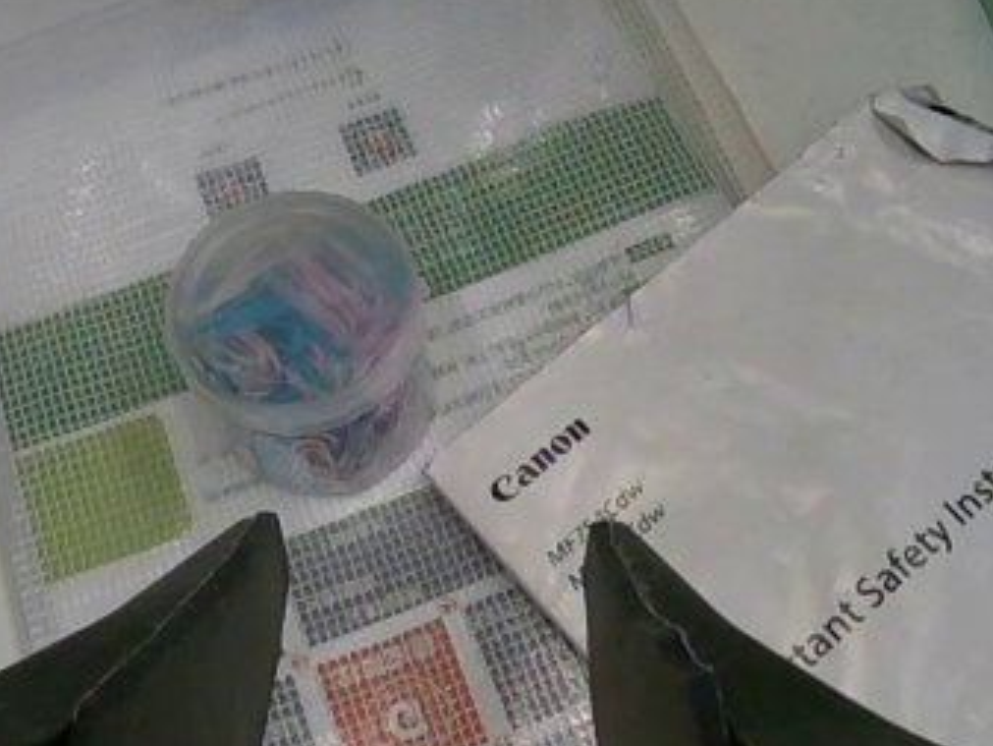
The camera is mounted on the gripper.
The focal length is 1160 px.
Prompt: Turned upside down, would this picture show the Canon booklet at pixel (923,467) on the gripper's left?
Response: Yes.

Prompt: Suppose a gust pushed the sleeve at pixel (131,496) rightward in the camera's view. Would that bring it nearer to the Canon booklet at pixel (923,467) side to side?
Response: Yes.

